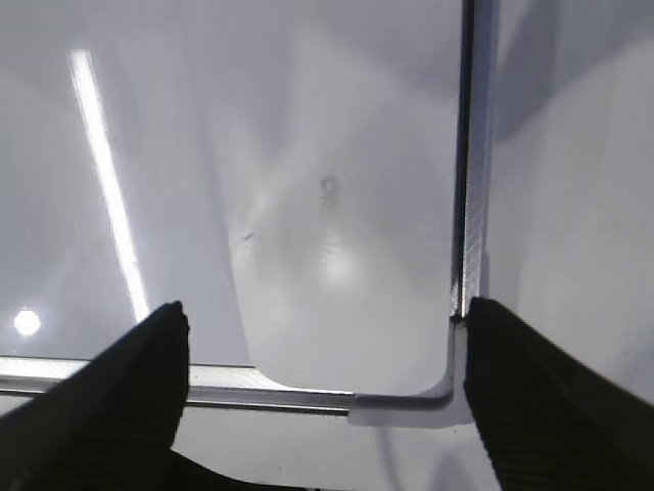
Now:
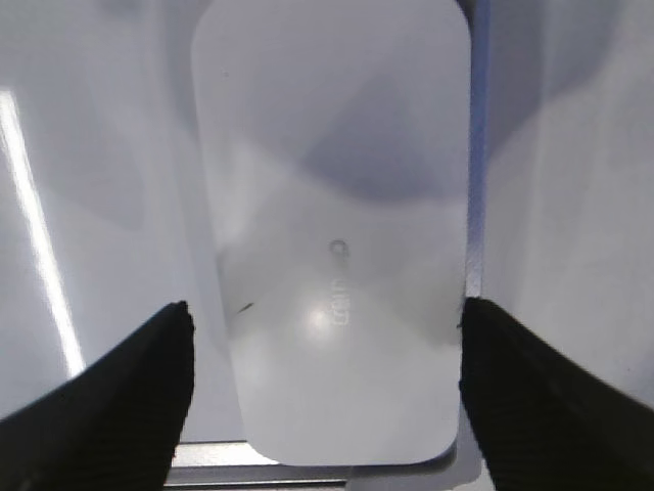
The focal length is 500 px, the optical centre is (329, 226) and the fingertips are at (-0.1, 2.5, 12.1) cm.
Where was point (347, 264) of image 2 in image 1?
[339, 203]
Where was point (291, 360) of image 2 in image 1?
[291, 291]
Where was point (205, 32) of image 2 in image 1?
out of view
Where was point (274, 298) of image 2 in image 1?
[274, 232]
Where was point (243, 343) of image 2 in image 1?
[247, 271]
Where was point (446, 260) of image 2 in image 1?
[436, 208]
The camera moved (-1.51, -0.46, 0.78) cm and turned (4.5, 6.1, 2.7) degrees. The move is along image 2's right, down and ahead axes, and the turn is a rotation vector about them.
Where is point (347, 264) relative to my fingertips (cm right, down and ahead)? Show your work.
In image 1: (339, 203)
Lens distortion: small
With the camera's turn undone = (339, 203) rotated by (-4.5, -6.1, -2.7) degrees = (285, 243)
Shift in x = 285 - 347 = -62 px
Pixels from centre = 285 - 329 = -44 px
Depth = (focal length * move right - pixels from centre * move ahead) / shift = (500 * (-1.51) - (-44) * 0.78) / (-62) = (-755 - (-34.32)) / (-62) = -720.68 / (-62) = 11.6 cm
Right of the camera = (x - centre x) * depth / focal length = (347 - 329) * 11.6 / 500 = 0.4 cm
Down from the camera = (y - centre y) * depth / focal length = (264 - 226) * 11.6 / 500 = 0.9 cm
From the fingertips = (right, down, depth) - fingertips = (0.4, 0.9, 11.6) - (-0.1, 2.5, 12.1) = (0.5, -1.6, -0.5) cm
Would the fingertips close on that exact spot? maybe
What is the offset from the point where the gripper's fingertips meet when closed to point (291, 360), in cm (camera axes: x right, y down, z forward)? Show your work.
In image 1: (291, 291)
Lens distortion: small
With the camera's turn undone = (291, 291) rotated by (-4.5, -6.1, -2.7) degrees = (240, 336)
Shift in x = 240 - 291 = -51 px
Pixels from centre = 240 - 329 = -89 px
Depth = (focal length * move right - pixels from centre * move ahead) / shift = (500 * (-1.51) - (-89) * 0.78) / (-51) = (-755 - (-69.42)) / (-51) = -685.58 / (-51) = 13.4 cm
Right of the camera = (x - centre x) * depth / focal length = (291 - 329) * 13.4 / 500 = -1.0 cm
Down from the camera = (y - centre y) * depth / focal length = (360 - 226) * 13.4 / 500 = 3.6 cm
From the fingertips = (right, down, depth) - fingertips = (-1.0, 3.6, 13.4) - (-0.1, 2.5, 12.1) = (-0.9, 1.1, 1.3) cm
Would the fingertips close on that exact spot? maybe
